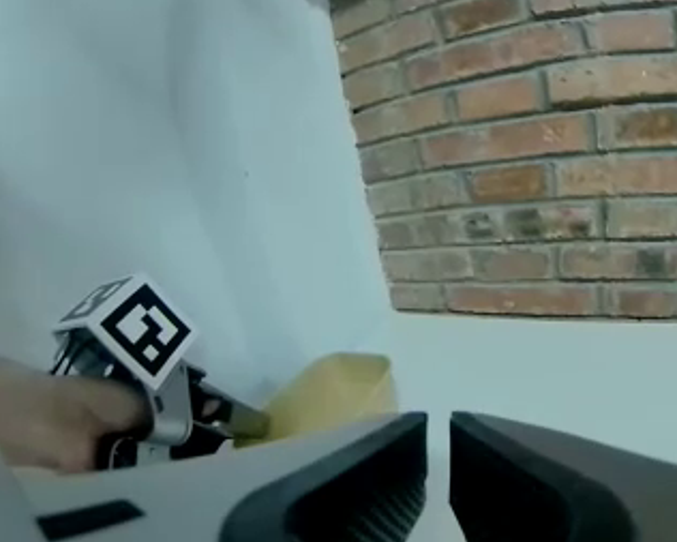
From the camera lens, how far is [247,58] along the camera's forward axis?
0.391 meters

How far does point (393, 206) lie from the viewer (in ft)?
1.695

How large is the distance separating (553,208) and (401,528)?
16.08 inches

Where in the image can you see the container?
[324, 390]

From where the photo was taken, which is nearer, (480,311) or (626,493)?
(626,493)

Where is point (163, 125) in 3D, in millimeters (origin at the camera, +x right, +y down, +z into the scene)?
(-247, -192, 424)

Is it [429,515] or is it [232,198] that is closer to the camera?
[429,515]

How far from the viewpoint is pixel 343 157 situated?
510 millimetres

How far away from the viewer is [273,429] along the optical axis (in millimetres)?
329

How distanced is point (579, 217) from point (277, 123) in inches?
16.76

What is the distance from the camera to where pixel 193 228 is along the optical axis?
43.8 centimetres

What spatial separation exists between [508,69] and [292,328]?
46.2 cm

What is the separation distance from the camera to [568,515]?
0.044 meters

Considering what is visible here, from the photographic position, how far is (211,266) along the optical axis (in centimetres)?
44.7

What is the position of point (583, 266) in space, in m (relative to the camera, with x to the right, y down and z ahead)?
(0.326, -0.005, 0.353)

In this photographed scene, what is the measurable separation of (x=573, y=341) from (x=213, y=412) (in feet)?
1.380

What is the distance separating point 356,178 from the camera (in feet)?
1.738

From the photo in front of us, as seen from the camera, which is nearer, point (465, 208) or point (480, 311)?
point (465, 208)
